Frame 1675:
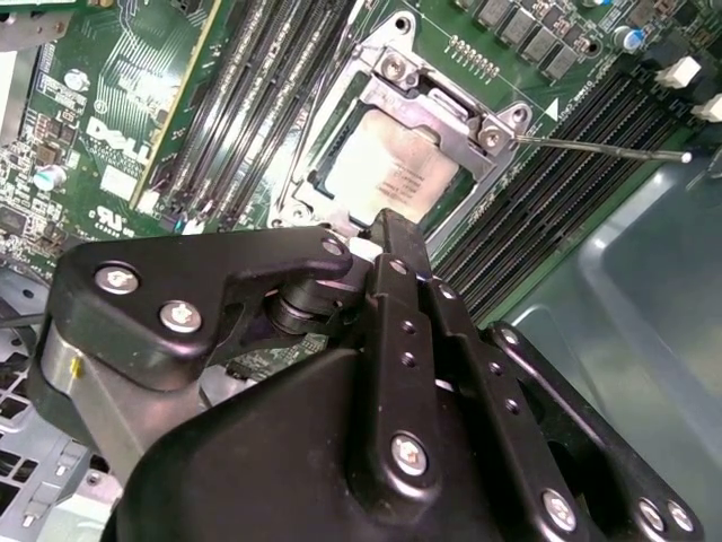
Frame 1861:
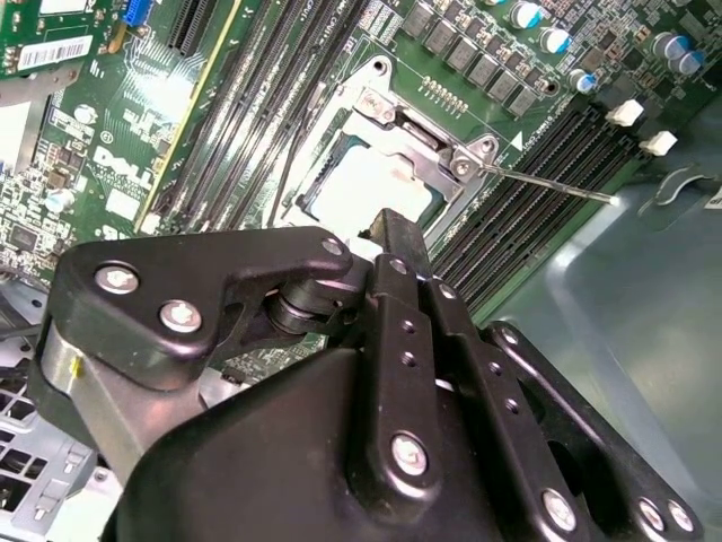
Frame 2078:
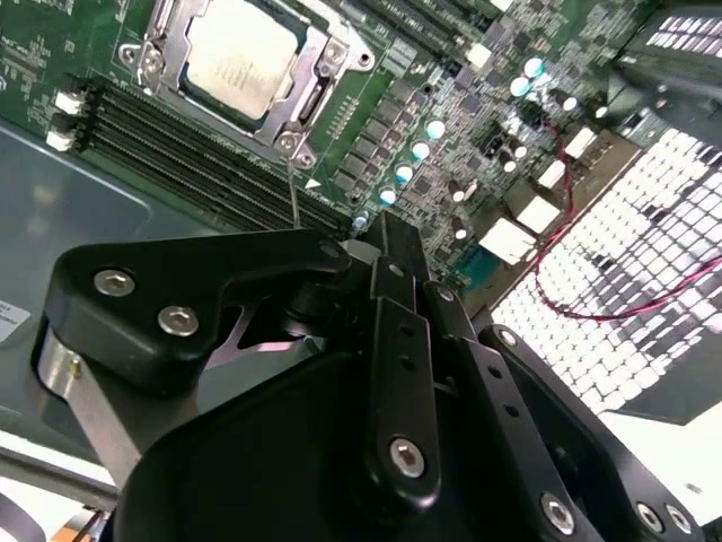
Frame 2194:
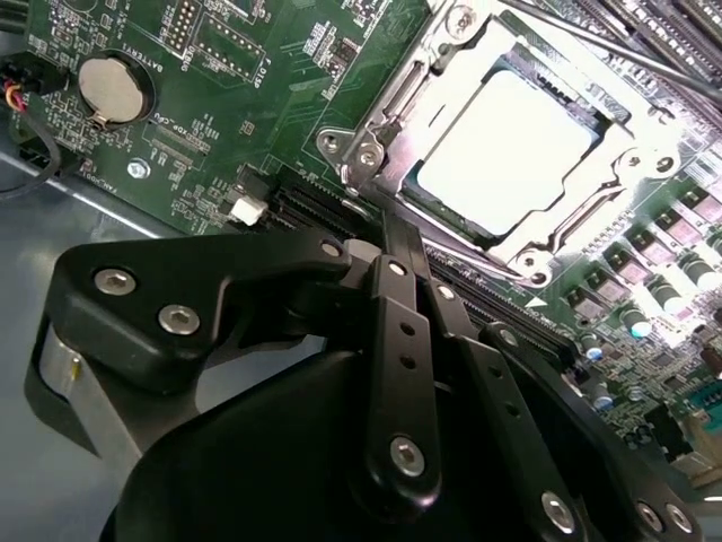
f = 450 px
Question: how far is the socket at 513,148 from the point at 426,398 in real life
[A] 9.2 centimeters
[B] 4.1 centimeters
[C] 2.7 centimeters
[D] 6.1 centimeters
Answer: [A]

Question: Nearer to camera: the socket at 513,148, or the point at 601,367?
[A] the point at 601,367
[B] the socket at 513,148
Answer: [B]

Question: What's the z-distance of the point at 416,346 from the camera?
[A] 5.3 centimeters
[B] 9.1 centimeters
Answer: [B]

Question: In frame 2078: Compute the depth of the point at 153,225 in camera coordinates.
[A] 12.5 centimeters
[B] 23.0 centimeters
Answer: [B]

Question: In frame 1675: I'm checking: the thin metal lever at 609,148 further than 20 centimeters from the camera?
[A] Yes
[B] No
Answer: [B]

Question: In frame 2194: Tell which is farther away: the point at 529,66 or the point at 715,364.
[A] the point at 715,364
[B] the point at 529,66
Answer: [A]

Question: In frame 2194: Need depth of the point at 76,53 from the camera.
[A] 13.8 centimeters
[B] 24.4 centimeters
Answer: [A]

